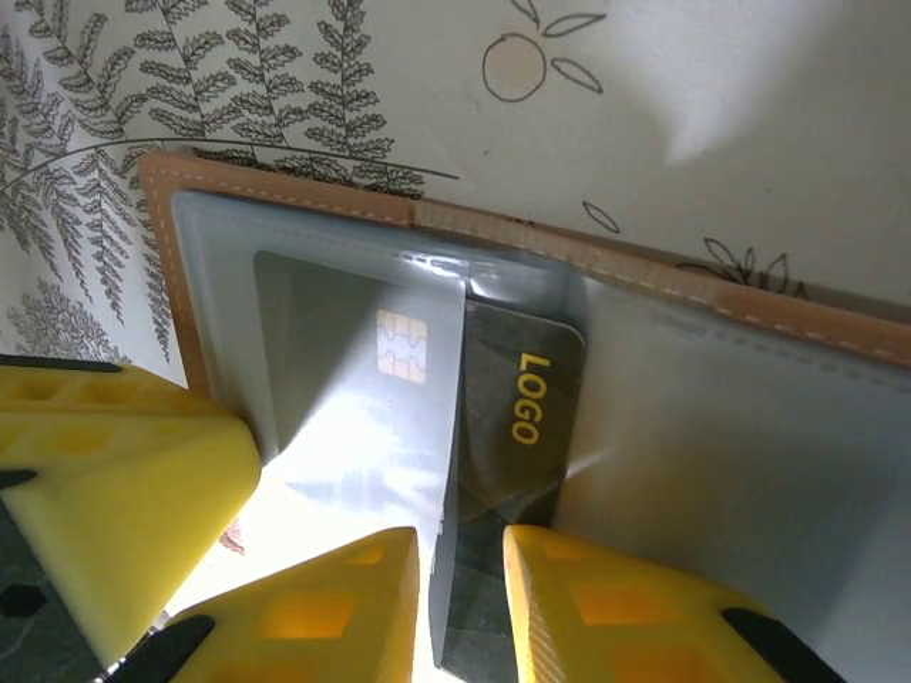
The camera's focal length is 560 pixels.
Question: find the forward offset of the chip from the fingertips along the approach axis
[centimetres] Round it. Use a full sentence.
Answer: To be level with the chip, the gripper must still advance 1 centimetre.

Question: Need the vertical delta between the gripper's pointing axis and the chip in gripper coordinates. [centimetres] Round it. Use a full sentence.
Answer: In the eye-in-hand camera, the up/down gap between the gripper's aim and the chip is 3 centimetres up.

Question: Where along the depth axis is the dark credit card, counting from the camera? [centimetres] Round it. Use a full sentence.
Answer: Relative to the camera, the dark credit card sits at a depth of 8 centimetres.

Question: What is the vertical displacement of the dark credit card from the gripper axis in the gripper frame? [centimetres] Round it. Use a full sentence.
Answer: Aligning the fingers with the dark credit card, as seen in the wrist camera, takes a vertical move of 3 centimetres up.

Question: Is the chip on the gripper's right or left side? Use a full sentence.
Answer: With respect to the fingers, the chip is located on the left.

